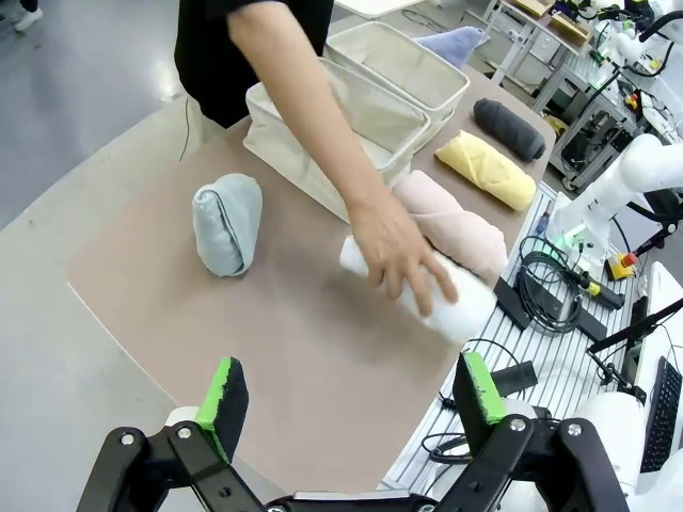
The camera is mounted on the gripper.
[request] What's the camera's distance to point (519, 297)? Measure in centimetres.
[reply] Approx. 85.8 centimetres.
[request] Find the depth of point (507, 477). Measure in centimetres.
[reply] Approx. 7.8 centimetres.
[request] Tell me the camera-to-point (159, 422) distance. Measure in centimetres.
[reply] Approx. 117.7 centimetres.
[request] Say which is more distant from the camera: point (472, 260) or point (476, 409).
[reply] Point (472, 260).
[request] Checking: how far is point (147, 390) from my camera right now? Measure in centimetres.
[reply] Approx. 121.6 centimetres.
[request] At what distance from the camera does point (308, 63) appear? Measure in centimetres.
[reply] Approx. 48.4 centimetres.
